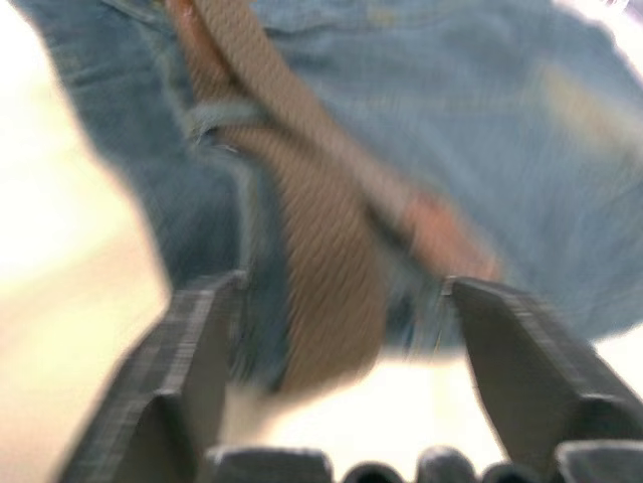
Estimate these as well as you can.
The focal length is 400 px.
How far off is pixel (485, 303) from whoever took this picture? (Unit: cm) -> roughly 8.7 centimetres
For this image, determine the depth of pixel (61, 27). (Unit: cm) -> roughly 18.3 centimetres
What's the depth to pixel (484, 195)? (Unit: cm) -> roughly 22.1 centimetres
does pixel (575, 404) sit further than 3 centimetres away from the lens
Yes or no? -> yes
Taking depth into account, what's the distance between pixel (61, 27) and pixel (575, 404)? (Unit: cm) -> roughly 23.9 centimetres
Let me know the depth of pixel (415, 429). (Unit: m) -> roughly 0.138 metres
